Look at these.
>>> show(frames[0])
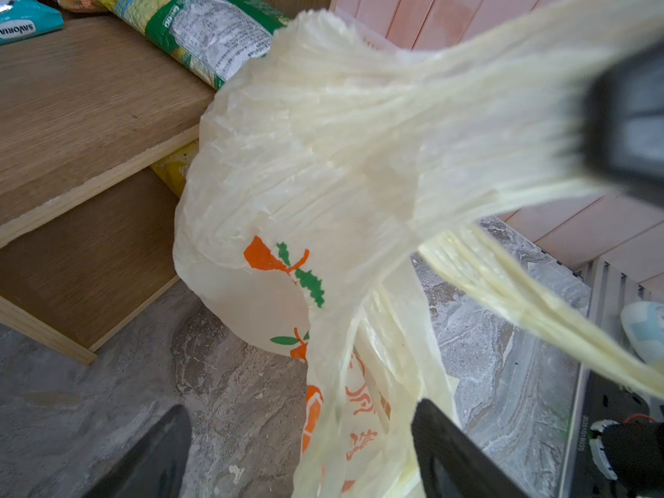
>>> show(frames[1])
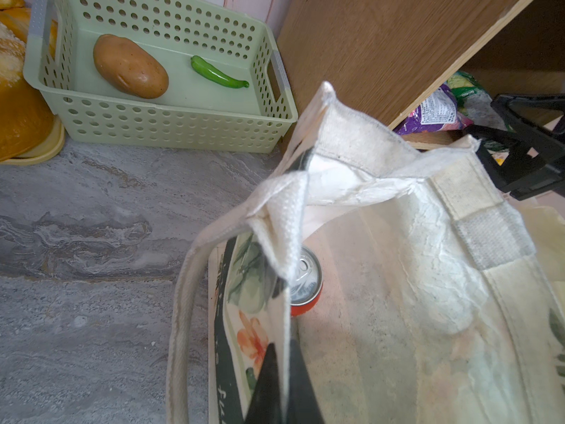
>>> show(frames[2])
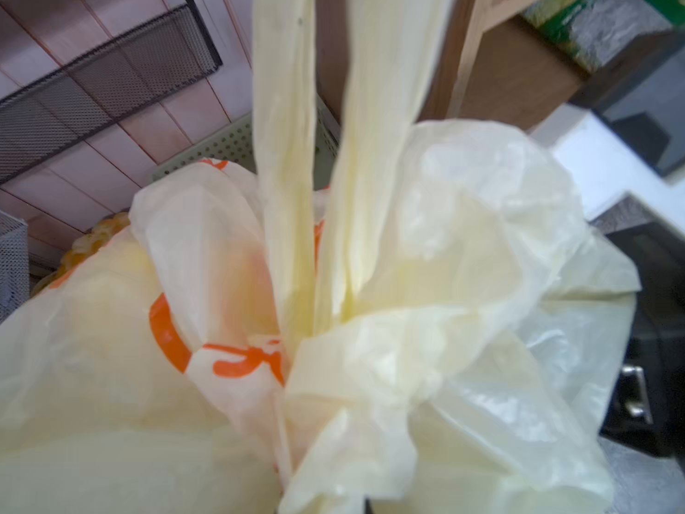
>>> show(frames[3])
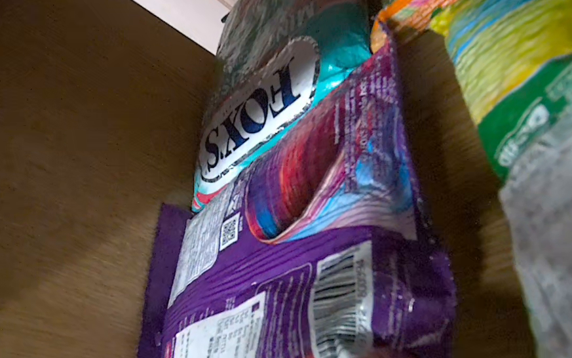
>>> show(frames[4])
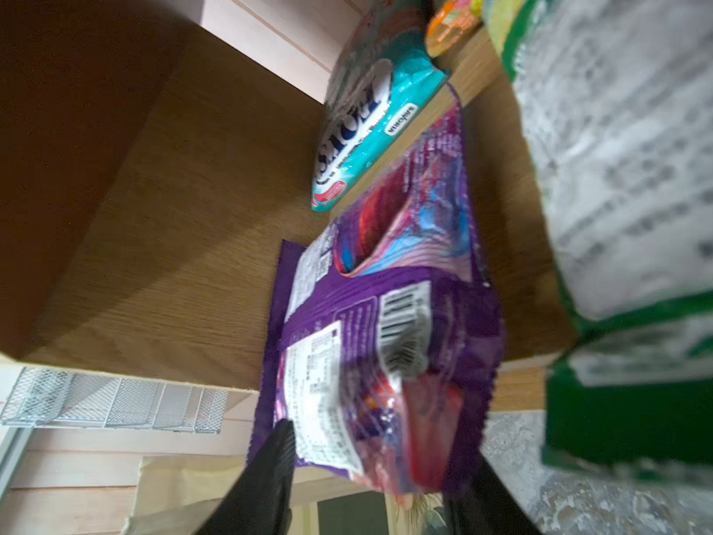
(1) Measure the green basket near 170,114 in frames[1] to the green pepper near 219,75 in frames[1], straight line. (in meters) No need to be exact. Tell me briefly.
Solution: ~0.17 metres
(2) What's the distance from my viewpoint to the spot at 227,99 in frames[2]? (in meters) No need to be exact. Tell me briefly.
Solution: Close to 0.47 metres.
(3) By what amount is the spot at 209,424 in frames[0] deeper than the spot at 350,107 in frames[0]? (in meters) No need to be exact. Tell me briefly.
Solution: The spot at 209,424 in frames[0] is 0.16 metres farther back.
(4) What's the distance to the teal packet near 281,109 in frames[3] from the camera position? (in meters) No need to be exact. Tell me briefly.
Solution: 0.20 metres, roughly.
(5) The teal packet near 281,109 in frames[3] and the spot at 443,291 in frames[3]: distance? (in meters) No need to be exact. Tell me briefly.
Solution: My estimate is 0.11 metres.
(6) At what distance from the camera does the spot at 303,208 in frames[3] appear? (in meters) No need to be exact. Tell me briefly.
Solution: It's about 0.14 metres away.
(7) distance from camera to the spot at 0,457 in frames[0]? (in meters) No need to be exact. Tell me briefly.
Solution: Looks like 0.19 metres.
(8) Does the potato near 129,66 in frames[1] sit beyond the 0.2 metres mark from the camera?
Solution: Yep.
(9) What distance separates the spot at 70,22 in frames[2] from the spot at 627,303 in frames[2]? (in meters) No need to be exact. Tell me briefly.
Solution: ~0.51 metres
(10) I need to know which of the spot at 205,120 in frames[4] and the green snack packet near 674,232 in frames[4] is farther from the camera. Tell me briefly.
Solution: The spot at 205,120 in frames[4] is the farther one.
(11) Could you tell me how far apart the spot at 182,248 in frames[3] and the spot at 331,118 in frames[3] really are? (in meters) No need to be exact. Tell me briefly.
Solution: It comes to 0.11 metres.
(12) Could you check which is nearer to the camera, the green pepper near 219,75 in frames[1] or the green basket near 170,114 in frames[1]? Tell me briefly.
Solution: Should be the green basket.
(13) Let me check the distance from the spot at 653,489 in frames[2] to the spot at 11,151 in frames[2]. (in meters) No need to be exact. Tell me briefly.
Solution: Looks like 0.84 metres.
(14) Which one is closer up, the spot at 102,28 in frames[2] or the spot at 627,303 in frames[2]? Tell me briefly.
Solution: Going with the spot at 627,303 in frames[2].
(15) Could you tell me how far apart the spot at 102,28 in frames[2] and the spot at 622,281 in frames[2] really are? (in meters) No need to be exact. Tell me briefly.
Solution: I get 0.50 metres.
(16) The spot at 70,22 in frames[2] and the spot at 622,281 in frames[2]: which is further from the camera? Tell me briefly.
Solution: The spot at 70,22 in frames[2] is farther.
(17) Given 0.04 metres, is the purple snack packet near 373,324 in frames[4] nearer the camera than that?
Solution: Nope.
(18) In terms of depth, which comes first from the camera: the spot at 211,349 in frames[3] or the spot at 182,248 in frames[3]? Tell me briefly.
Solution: That would be the spot at 211,349 in frames[3].
